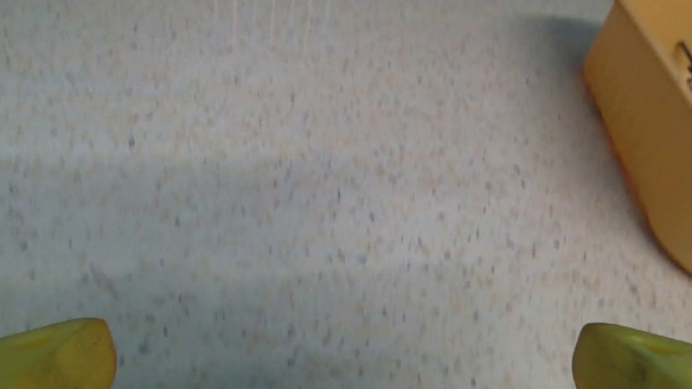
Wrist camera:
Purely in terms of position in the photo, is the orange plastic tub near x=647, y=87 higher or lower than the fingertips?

The orange plastic tub near x=647, y=87 is higher in the photo.

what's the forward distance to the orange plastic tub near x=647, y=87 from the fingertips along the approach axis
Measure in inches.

Approximately 7.3in.

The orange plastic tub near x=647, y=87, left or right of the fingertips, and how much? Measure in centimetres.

Around 17.0cm to the right.

